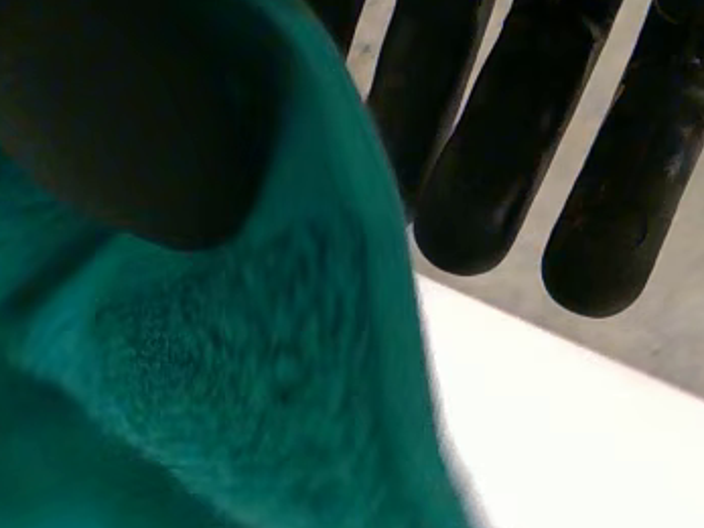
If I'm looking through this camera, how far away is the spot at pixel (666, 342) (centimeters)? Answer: 61.4 centimetres
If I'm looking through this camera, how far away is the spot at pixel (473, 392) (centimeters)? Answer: 54.0 centimetres
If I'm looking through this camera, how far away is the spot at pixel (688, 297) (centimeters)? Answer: 60.1 centimetres
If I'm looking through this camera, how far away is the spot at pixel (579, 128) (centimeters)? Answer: 59.7 centimetres
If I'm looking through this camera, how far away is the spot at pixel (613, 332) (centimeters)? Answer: 62.5 centimetres
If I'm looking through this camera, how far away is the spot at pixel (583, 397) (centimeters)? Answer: 56.6 centimetres
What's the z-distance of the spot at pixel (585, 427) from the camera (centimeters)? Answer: 53.0 centimetres
